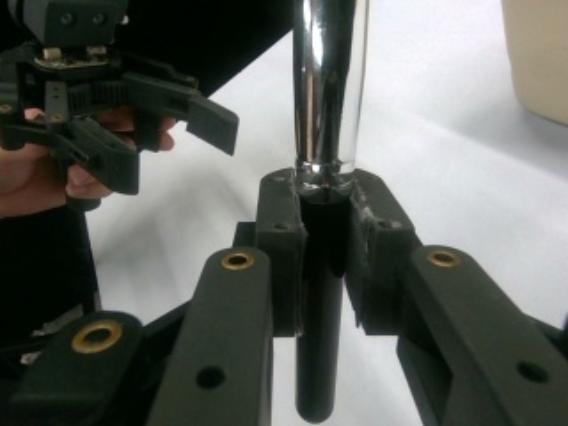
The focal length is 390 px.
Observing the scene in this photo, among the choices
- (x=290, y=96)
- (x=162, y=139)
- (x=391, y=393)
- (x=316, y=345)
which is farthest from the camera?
(x=290, y=96)

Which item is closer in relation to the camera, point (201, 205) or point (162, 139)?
point (162, 139)

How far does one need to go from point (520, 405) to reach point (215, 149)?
0.365 m

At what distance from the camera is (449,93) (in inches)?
10.66

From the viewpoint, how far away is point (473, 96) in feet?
0.846

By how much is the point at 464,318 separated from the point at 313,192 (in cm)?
4.7

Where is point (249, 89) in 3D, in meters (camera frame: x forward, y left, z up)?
(0.434, 0.039, 0.139)

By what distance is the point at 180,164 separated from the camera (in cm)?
40.3

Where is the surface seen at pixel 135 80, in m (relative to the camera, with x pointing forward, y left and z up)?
(0.236, 0.090, 0.081)

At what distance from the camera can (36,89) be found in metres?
0.220

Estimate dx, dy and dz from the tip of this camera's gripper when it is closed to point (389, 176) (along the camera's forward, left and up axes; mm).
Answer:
(138, -58, 30)

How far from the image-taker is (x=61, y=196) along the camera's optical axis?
301 mm

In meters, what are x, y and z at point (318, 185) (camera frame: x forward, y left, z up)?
(0.094, -0.009, 0.007)

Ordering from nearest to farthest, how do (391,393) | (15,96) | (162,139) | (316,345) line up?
(316,345) < (391,393) < (15,96) < (162,139)

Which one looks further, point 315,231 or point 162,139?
point 162,139

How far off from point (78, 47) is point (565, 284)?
0.290 metres

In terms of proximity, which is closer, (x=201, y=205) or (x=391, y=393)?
(x=391, y=393)

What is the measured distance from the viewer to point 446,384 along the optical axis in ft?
0.210

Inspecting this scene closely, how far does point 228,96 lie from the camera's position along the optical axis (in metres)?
0.449

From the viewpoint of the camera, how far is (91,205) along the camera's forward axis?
28.7 cm

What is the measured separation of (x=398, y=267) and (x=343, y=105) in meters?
0.037

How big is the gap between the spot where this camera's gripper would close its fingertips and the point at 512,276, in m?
0.115

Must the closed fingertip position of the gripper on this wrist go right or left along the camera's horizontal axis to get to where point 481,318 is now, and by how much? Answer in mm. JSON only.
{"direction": "right", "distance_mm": 19}

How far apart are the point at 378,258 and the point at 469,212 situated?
0.150m

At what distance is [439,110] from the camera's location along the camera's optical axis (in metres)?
0.265

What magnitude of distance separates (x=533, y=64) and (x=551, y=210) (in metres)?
0.074

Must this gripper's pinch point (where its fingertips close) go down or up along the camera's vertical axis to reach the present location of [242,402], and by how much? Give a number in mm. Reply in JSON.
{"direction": "down", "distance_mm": 16}
